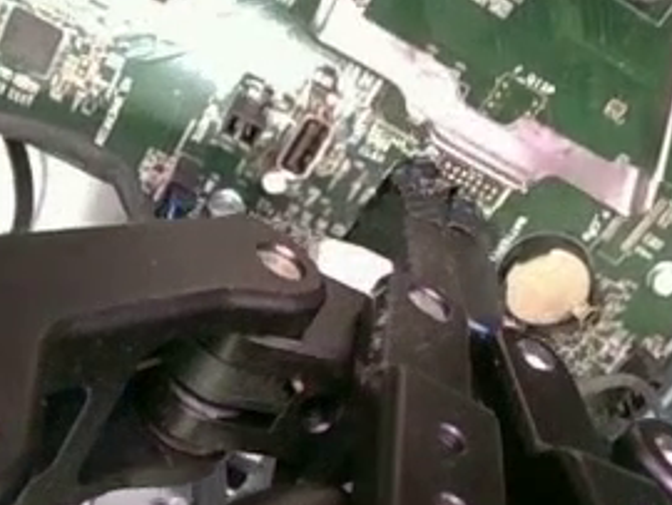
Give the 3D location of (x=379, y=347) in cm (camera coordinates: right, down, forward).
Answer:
(0.5, 1.1, 11.3)

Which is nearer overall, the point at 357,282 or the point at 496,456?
the point at 496,456

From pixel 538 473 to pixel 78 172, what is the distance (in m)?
0.159

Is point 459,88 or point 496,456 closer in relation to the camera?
point 496,456

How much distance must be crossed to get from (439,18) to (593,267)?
0.068 m

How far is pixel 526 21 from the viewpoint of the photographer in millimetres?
198

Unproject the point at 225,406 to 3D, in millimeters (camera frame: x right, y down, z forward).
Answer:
(-12, 17, 110)

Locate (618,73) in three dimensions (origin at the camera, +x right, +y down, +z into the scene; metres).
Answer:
(0.058, -0.036, 0.202)

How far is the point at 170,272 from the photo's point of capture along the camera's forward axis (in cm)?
10.1

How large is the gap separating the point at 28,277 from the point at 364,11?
0.125 m

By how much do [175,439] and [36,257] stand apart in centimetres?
2.9

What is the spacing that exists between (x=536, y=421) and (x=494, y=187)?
111 millimetres

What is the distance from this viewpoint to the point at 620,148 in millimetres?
211

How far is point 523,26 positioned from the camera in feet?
0.651

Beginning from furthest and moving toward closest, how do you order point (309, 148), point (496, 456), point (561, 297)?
1. point (561, 297)
2. point (309, 148)
3. point (496, 456)

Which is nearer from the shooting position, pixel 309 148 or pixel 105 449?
pixel 105 449

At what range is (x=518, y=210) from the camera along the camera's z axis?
0.219 m

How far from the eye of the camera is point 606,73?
0.664 feet

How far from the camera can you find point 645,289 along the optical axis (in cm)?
22.8

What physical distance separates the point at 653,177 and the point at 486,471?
0.140 m

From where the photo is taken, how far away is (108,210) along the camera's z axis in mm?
239

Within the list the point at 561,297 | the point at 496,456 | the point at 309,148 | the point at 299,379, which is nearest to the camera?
the point at 496,456

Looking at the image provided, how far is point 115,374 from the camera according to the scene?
9.6 centimetres
